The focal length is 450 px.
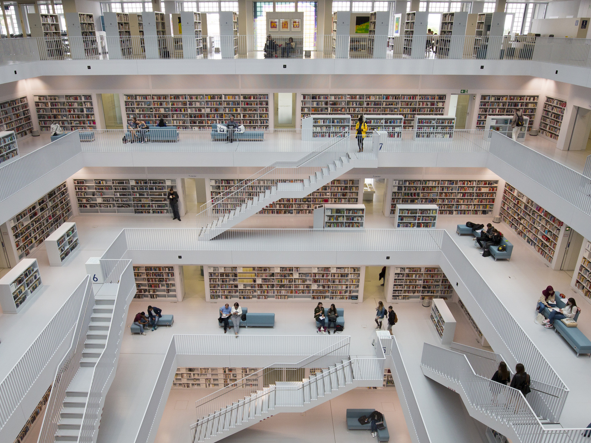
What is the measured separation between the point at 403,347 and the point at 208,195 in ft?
27.2

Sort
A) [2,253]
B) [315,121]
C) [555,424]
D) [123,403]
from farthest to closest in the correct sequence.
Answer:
[315,121], [2,253], [123,403], [555,424]

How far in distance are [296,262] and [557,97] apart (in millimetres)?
10691

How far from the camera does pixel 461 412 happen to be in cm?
1045

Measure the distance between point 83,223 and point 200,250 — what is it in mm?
5248

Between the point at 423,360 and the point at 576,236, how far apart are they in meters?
5.53

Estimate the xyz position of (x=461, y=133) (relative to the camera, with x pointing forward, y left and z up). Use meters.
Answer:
(16.34, -5.90, 3.16)

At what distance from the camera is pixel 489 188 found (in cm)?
1641

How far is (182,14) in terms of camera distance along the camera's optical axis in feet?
46.3

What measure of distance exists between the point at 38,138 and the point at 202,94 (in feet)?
20.8

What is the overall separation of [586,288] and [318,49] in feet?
42.9

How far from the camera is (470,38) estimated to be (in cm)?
1522

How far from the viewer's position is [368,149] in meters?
14.1

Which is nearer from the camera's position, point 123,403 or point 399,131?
point 123,403

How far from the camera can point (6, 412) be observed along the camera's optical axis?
7.61 meters

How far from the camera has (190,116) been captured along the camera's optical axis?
16.7 m

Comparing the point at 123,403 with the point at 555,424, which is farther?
the point at 123,403

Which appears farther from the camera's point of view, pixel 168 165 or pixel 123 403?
pixel 168 165

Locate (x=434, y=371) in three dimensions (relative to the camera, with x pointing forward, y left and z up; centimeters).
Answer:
(1076, -326, -355)

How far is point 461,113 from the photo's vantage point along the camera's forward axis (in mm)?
17689

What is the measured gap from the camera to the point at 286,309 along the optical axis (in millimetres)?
15000

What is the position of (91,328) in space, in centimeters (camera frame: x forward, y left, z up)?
(1044, 483, -253)

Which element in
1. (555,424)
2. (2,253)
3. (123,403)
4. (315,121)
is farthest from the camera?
(315,121)
